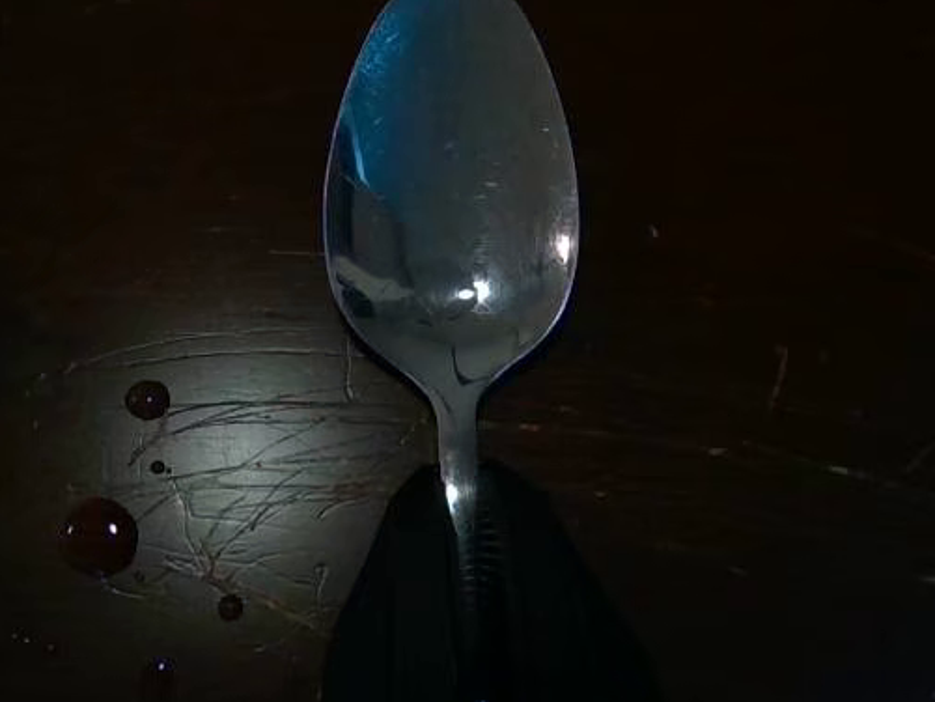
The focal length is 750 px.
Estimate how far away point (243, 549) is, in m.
0.121
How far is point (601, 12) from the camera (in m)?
0.132
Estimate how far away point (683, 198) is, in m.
0.123
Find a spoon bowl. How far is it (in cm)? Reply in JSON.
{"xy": [458, 180], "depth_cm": 11.0}
